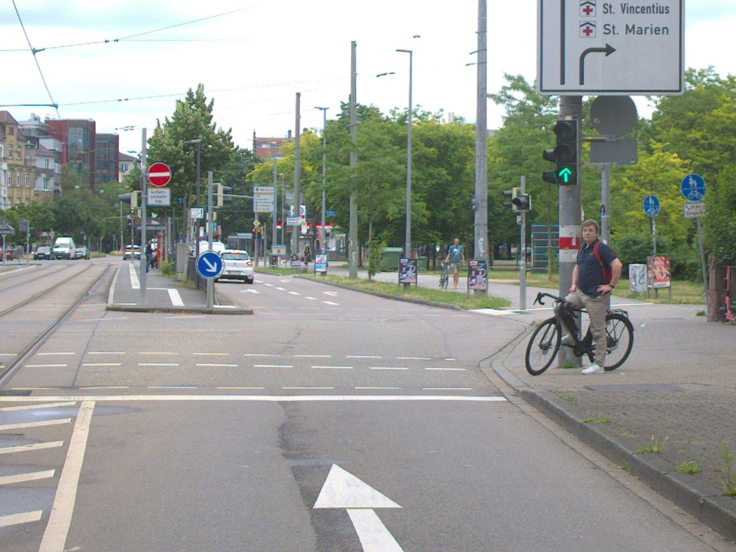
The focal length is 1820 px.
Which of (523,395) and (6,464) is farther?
(523,395)

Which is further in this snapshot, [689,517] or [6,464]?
[6,464]

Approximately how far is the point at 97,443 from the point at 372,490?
116 inches

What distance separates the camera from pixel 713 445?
1231cm

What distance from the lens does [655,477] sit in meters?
11.5

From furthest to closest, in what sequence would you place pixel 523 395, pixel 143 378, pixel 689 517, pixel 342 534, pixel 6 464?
pixel 143 378
pixel 523 395
pixel 6 464
pixel 689 517
pixel 342 534

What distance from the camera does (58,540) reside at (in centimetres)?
901

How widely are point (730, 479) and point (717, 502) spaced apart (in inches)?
28.0

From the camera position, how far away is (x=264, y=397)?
17122 mm

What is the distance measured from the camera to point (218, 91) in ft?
197

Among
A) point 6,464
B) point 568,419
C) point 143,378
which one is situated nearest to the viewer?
point 6,464

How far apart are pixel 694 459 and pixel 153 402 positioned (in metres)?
6.42

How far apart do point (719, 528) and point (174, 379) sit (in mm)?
10234

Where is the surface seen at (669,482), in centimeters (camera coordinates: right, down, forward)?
(184, 125, 1117)

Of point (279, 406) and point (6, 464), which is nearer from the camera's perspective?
point (6, 464)

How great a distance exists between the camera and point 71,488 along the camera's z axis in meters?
10.8

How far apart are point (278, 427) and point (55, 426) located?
1753 millimetres

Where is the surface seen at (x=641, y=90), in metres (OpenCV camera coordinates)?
(3.34, -2.26, 22.39)

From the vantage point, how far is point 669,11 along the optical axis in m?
22.3

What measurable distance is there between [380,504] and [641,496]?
5.46ft

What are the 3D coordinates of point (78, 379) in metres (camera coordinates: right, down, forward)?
(-3.06, 1.08, 19.22)

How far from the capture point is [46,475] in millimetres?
11378

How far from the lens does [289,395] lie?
17.4 m
